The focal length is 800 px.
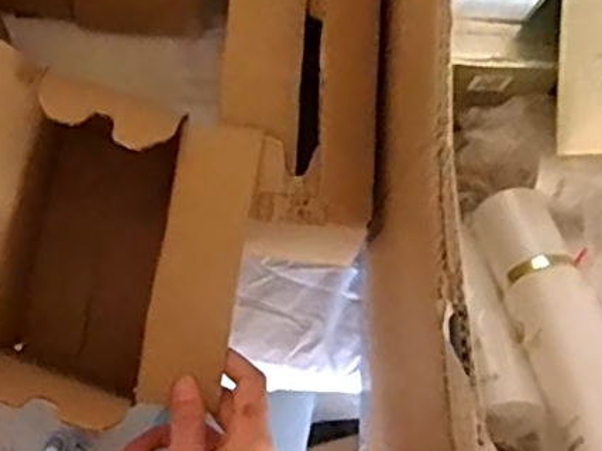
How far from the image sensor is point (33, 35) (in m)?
0.603

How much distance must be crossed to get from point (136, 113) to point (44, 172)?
0.473ft

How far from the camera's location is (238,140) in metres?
0.478

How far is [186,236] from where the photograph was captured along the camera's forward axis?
1.534 ft

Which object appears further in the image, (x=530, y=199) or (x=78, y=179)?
(x=78, y=179)

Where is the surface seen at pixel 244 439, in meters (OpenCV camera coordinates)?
(-0.031, 0.114, 0.425)

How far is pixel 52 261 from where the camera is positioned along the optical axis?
56.6cm

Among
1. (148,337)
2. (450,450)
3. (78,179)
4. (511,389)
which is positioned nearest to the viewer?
(450,450)

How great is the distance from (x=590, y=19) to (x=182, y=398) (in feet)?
0.946

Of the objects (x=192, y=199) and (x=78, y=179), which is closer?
(x=192, y=199)

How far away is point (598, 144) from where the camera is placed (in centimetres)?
44.1

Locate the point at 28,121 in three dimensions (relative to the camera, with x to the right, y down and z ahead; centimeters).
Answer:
(-15.8, -6.1, 45.1)

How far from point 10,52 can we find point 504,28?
10.80 inches

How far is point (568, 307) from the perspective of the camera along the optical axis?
0.427 m

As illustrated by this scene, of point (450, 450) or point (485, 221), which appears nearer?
point (450, 450)

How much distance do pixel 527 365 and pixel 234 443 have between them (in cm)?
15.3

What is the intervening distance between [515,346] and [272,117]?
18.6 centimetres

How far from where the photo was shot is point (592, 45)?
43.8 centimetres

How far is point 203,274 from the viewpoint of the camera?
1.528 ft

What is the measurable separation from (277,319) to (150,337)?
15.2 centimetres

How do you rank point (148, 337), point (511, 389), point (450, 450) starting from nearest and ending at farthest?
point (450, 450)
point (511, 389)
point (148, 337)

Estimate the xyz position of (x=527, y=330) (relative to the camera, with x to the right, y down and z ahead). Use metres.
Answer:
(0.112, 0.054, 0.432)

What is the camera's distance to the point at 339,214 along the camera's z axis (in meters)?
0.474
